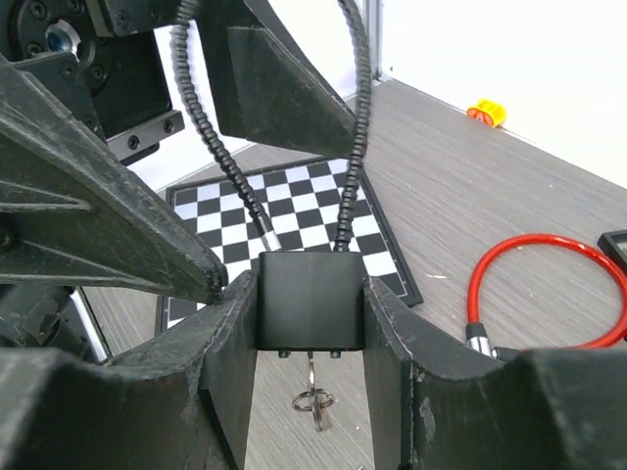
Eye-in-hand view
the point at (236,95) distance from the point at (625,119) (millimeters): 642
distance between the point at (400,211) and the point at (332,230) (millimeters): 114
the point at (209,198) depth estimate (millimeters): 661
